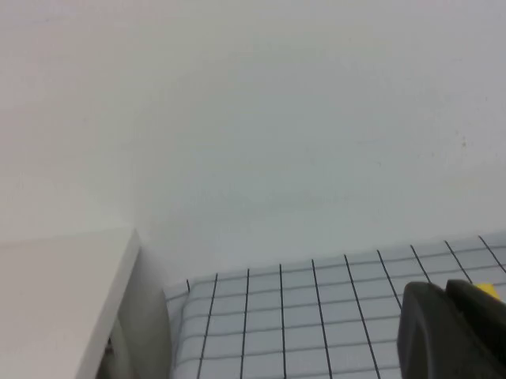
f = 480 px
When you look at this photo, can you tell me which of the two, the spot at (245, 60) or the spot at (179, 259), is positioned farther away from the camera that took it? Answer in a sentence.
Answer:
My answer is the spot at (179, 259).
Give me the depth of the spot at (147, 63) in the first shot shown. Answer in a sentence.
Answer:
It's about 58.0 centimeters away.
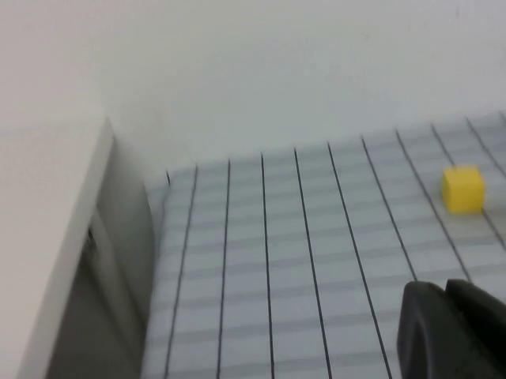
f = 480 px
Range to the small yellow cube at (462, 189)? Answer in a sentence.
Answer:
The small yellow cube at (462, 189) sits about 63.0 centimeters away.
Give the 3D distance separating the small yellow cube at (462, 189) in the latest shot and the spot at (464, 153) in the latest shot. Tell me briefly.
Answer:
Approximately 14.1 centimeters.
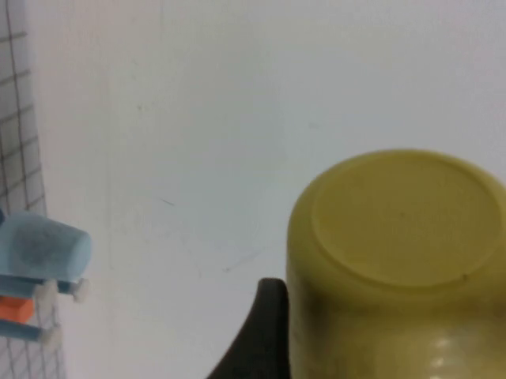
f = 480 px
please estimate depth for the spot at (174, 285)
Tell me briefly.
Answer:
Estimated at 82.3 centimeters.
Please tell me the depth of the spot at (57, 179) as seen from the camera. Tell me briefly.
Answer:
Estimated at 76.9 centimeters.
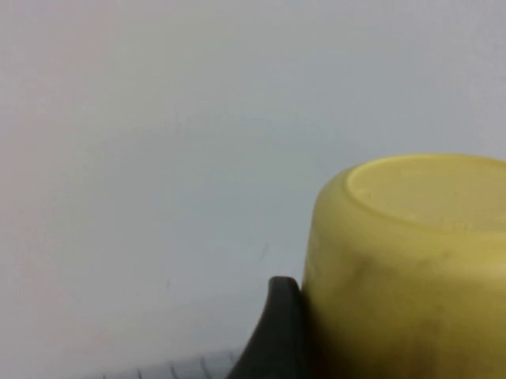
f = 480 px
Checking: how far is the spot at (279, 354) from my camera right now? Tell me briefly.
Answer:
8.3 centimeters, roughly.
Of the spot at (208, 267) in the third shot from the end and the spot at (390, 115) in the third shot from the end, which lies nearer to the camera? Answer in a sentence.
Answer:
The closer one is the spot at (208, 267) in the third shot from the end.
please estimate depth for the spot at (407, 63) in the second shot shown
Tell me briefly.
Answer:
Depth: 69.4 centimeters.
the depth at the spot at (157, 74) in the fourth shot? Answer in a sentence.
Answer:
It's about 48.6 centimeters away.
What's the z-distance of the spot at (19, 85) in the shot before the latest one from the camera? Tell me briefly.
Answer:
70.2 centimeters.
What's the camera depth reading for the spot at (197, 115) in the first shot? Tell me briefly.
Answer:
Maybe 60.9 centimeters.
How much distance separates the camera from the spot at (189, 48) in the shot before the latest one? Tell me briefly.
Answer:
About 58.8 centimeters from the camera.
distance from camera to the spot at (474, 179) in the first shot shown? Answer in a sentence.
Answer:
The camera is 64.8 centimeters from the spot at (474, 179) in the first shot shown.
